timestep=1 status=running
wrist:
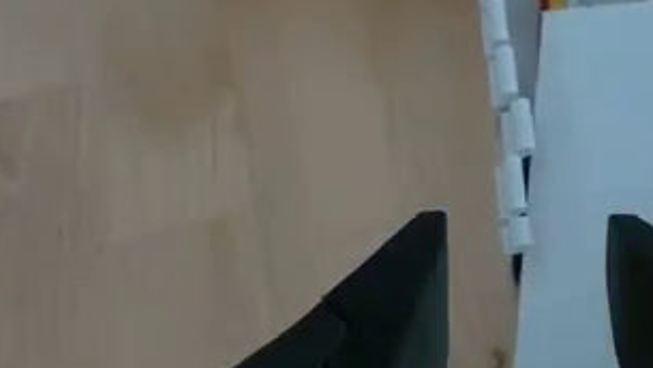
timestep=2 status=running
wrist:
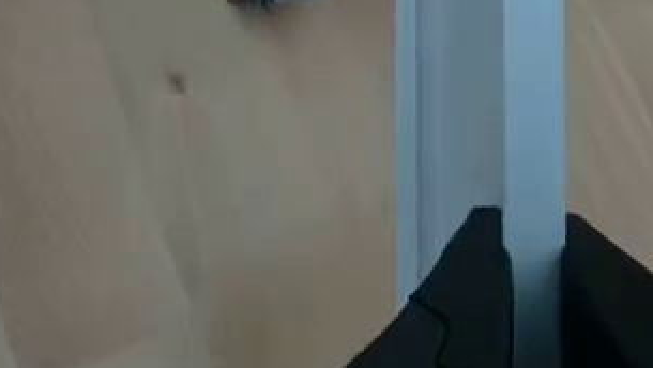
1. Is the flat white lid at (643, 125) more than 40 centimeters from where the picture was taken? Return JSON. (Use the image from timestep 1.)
{"answer": false}
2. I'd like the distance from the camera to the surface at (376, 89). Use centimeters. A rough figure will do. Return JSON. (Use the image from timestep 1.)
{"answer_cm": 22}
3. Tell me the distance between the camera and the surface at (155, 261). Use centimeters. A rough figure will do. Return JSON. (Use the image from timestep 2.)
{"answer_cm": 19}
